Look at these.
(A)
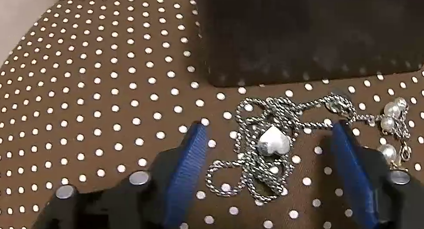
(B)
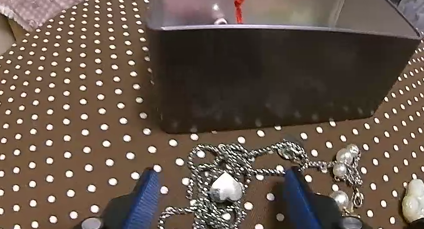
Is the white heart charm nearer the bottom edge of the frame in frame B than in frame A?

yes

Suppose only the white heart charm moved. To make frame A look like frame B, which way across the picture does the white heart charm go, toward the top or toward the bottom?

toward the bottom

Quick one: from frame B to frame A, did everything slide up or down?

up

